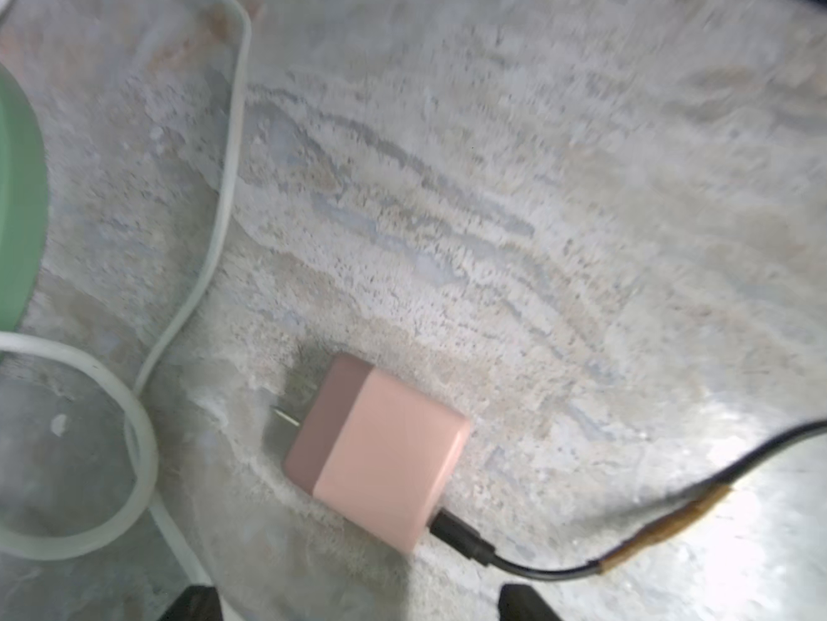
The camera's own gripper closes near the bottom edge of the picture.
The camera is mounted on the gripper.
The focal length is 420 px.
The gap between the jaw tips and the pink plug near (379, 449) is about 4.1 centimeters.
